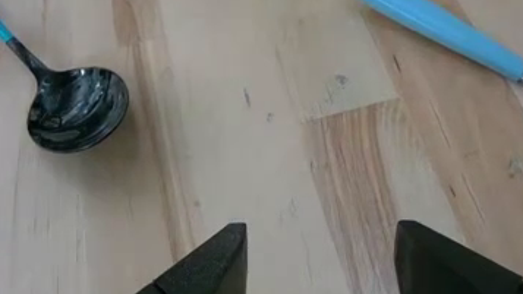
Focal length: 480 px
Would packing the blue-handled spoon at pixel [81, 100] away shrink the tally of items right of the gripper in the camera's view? no
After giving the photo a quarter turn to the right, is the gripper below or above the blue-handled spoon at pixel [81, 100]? below
